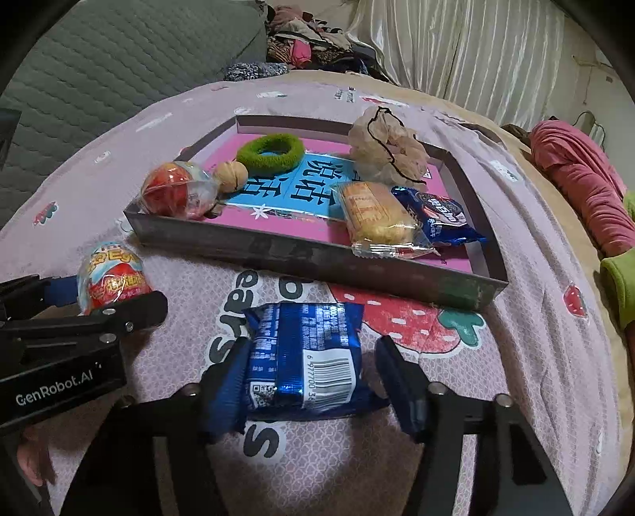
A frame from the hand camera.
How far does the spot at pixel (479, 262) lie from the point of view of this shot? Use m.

0.169

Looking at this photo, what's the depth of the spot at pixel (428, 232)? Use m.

0.164

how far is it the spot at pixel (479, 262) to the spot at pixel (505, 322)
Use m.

0.056

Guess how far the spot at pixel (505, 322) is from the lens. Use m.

0.136

